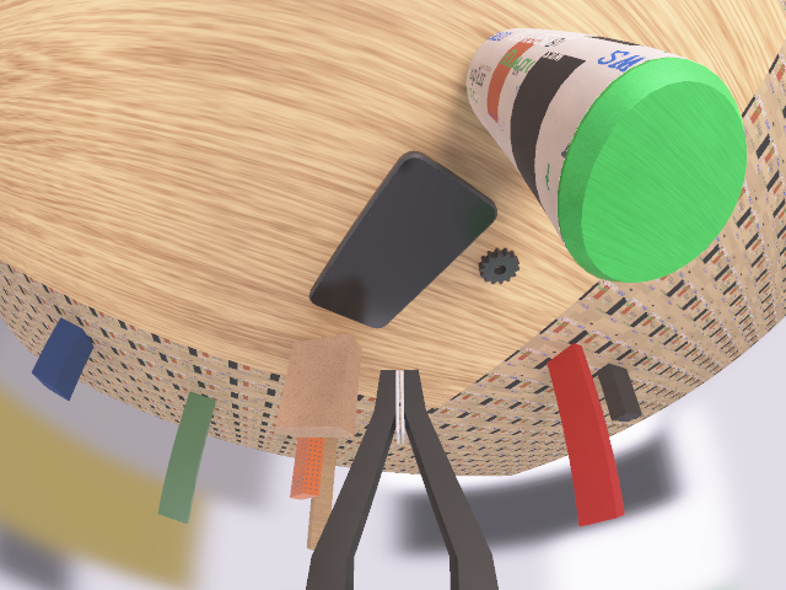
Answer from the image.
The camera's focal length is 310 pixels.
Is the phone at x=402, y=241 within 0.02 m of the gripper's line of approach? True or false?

True.

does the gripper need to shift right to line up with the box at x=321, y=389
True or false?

False.

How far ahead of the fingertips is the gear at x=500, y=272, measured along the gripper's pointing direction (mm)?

Around 108 mm forward.

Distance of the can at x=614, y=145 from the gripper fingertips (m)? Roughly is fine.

The gap is 0.11 m.

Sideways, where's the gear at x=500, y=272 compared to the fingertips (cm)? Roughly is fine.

8 cm to the right.

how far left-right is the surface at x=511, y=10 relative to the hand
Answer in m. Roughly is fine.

Looks like 0.06 m to the right.

